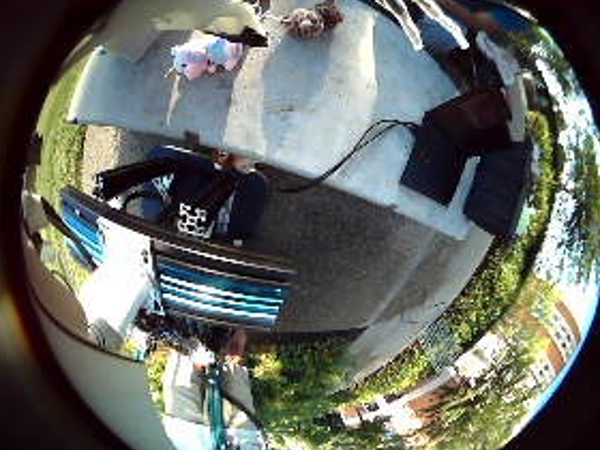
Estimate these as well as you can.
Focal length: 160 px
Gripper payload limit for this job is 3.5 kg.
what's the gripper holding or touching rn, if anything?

I can't see the gripper clearly holding or touching anything.

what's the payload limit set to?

3.5 kg

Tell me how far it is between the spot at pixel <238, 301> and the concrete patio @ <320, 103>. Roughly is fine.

The spot at pixel <238, 301> and the concrete patio @ <320, 103> are 440 mm apart.

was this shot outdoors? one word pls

Yes

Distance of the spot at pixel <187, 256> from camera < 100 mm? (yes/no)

No

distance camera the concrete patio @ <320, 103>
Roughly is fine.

The concrete patio @ <320, 103> lies at roughly 309 mm from the camera.

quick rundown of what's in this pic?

A round fisheye view of a sunlit pale table with a pastel plush toy, a brown item and a dark laptop-like device on it, with a slatted bench, pavement, greenery and a building around it.

